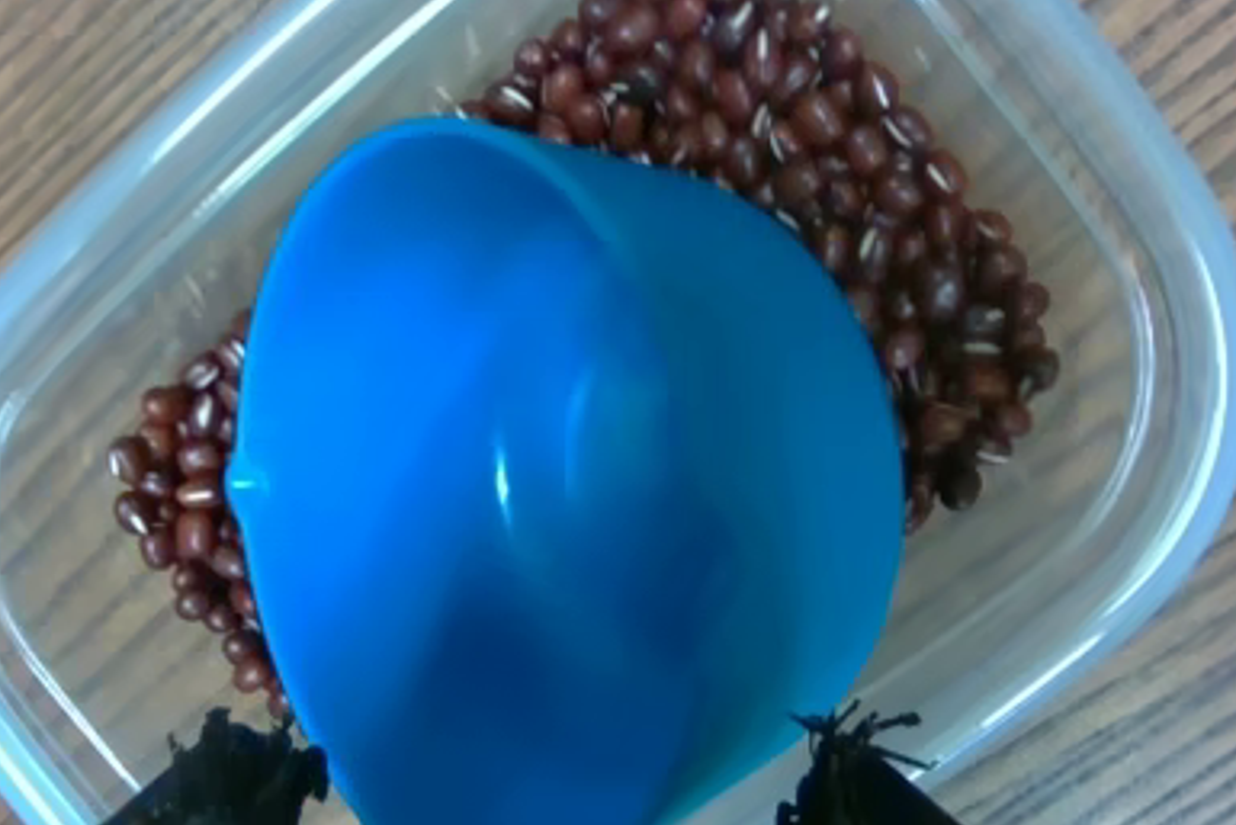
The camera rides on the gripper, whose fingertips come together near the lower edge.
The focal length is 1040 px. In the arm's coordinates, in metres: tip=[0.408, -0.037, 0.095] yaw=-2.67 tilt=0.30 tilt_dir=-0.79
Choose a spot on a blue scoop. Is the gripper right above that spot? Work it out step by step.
Blue scoop: at (569, 457)
Where the gripper would land: (590, 600)
Gap right in the image: about -0.004 m
Gap up in the image: about 0.019 m
Image right, in the arm's axes = (cos(yaw), sin(yaw)) = (cos(-2.67), sin(-2.67)) = (-0.891, -0.454)
Image up, in the arm's axes = (-sin(yaw), cos(yaw)) = (0.454, -0.891)
Move = gap right * image right + gap up * image up = -0.004 * (-0.891, -0.454) + 0.019 * (0.454, -0.891) = (0.012, -0.015) m
New position = tip + move = (0.408, -0.037) + (0.012, -0.015) = (0.420, -0.052) m
Distance to move = sqrt(0.012^2 + (-0.015)^2) = 0.019 m
Lined up (within 0.02 m)? 0.019 < 0.02, so yes
